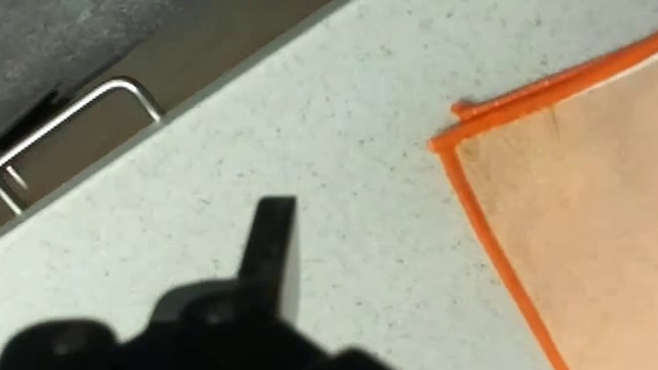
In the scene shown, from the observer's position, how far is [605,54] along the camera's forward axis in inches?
12.36

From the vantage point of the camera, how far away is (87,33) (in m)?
1.311

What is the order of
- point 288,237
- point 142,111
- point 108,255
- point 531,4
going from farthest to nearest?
point 142,111 → point 108,255 → point 531,4 → point 288,237

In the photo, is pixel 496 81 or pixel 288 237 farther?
pixel 496 81

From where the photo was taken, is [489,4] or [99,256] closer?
[489,4]

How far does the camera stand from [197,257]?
368 mm

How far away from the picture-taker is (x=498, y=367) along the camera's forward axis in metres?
0.379

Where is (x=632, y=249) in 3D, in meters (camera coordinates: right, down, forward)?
(0.121, 0.026, 0.343)

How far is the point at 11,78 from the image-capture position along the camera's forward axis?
1359mm

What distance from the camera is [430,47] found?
1.042 feet

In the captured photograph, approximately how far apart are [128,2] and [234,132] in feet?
3.300

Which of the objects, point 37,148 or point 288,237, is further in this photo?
point 37,148

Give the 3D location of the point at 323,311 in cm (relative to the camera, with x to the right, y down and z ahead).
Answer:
(-0.2, 5.4, 37.5)

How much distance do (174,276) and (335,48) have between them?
124mm

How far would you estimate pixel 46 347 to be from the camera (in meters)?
0.109

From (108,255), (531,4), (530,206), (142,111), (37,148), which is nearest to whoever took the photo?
(531,4)

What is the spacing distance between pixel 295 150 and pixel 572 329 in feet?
0.454

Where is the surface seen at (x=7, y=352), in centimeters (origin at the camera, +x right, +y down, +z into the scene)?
(-4.0, 2.1, 11.1)

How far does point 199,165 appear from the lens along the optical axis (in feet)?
1.143

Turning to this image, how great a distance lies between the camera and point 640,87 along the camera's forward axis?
12.29 inches

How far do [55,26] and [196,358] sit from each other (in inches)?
50.74

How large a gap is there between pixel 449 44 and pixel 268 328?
0.723 ft

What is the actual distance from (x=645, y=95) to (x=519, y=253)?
3.16 inches
